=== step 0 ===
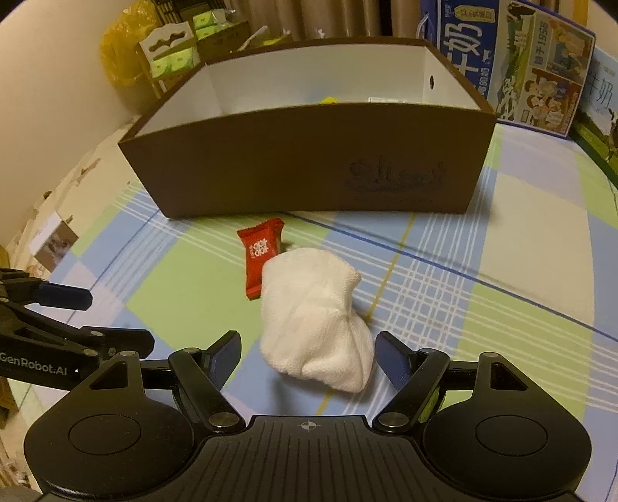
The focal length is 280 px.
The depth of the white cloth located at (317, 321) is 0.14 m.
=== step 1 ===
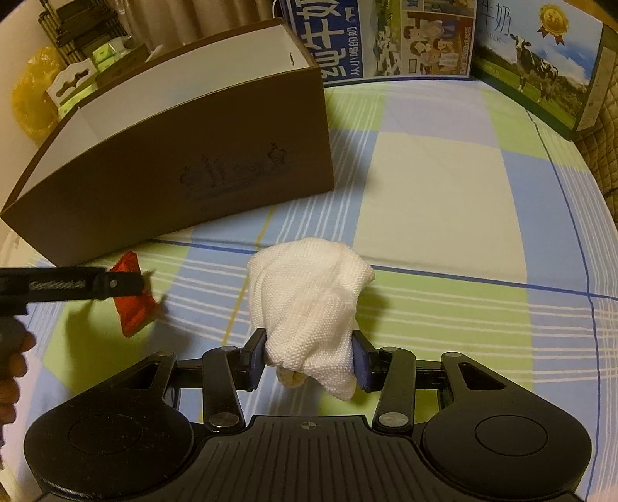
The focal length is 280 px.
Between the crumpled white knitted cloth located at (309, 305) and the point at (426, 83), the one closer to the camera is the crumpled white knitted cloth located at (309, 305).
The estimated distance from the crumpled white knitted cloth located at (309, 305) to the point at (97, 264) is 0.27 m.
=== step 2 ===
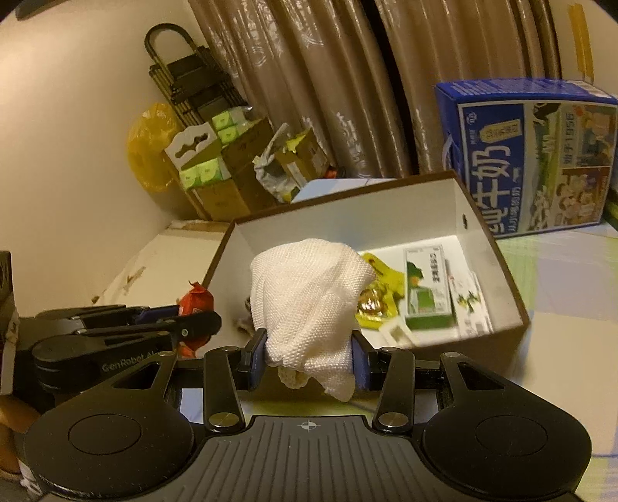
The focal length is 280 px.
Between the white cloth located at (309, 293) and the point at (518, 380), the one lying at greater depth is the point at (518, 380).
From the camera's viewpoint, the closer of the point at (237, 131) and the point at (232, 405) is the point at (232, 405).
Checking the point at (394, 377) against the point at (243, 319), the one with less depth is the point at (394, 377).
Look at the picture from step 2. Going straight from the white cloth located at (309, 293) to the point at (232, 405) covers 0.07 m.
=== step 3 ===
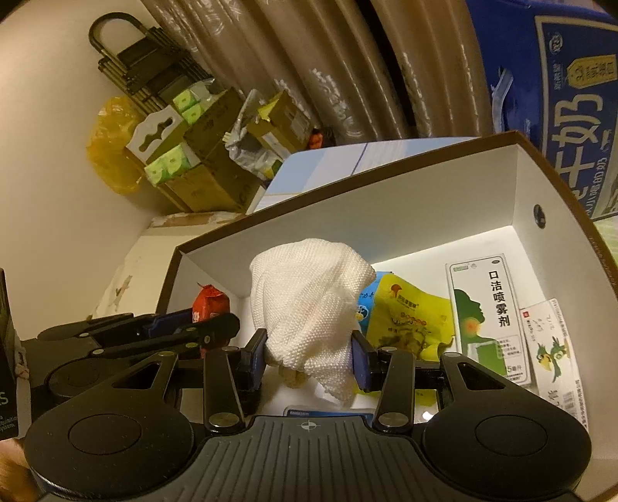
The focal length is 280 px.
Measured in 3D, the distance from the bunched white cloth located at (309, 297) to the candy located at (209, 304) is 0.11 m.
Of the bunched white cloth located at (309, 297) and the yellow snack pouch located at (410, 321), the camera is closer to the bunched white cloth.
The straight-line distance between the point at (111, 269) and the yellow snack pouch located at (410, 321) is 1.61 m.
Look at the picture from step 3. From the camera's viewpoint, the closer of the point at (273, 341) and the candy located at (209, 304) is the point at (273, 341).
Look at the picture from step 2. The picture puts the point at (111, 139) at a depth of 1.22 m.
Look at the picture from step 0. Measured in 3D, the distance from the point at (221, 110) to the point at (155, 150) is 0.26 m.
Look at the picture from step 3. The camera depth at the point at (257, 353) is 0.11 m.
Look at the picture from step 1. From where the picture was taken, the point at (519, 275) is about 0.19 m away.
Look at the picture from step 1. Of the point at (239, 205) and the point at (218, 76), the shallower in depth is the point at (239, 205).
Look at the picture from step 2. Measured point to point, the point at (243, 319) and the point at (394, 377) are 0.36 m apart.
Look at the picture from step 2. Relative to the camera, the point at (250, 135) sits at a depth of 1.18 m.
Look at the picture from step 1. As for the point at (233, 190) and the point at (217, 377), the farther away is the point at (233, 190).
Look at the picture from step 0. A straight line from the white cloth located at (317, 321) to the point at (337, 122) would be 0.15 m long.
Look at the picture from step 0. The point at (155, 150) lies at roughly 0.23 m from the camera.
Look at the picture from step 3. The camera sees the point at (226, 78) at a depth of 1.39 m.
